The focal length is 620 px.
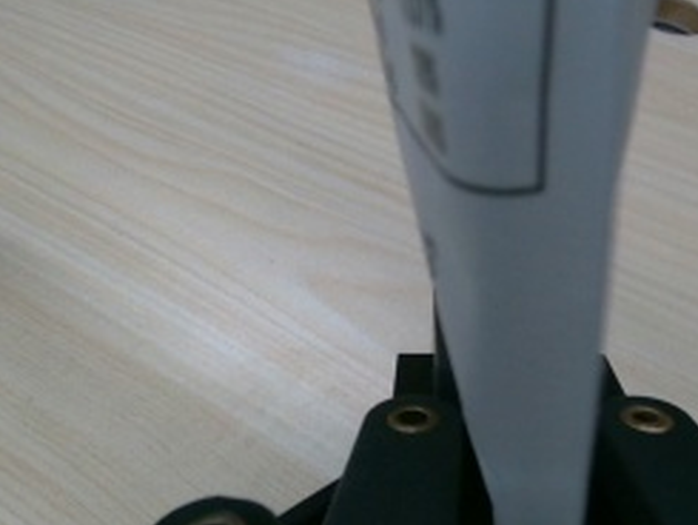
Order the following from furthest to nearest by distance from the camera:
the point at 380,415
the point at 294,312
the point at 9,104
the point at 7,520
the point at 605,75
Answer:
the point at 9,104
the point at 294,312
the point at 7,520
the point at 380,415
the point at 605,75

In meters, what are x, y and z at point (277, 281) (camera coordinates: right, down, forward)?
(-0.023, 0.006, 0.216)

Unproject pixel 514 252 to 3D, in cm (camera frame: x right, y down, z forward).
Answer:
(1.4, -0.1, 5.2)

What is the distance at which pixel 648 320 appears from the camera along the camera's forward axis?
199 mm

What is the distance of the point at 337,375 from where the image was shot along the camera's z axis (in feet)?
0.626

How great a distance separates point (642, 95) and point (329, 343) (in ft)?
0.665

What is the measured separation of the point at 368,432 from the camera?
7.4 centimetres

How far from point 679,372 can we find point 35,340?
202mm

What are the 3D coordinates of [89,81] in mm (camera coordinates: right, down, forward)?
(-112, -79, 293)

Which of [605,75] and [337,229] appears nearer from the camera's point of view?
[605,75]

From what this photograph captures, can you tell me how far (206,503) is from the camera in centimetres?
6.6

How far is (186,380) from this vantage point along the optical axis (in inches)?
7.57

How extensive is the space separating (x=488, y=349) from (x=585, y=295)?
0.012 m

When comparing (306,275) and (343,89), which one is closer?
(306,275)

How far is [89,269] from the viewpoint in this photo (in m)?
0.222

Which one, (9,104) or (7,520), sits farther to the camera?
(9,104)

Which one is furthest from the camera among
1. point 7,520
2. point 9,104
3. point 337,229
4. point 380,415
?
point 9,104

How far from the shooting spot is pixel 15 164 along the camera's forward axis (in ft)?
0.844

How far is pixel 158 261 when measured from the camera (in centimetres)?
22.3

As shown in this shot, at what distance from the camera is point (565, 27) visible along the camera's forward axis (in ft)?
0.135

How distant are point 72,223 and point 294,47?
0.139 meters

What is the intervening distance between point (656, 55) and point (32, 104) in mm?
297

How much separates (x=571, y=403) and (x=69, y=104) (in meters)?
0.275
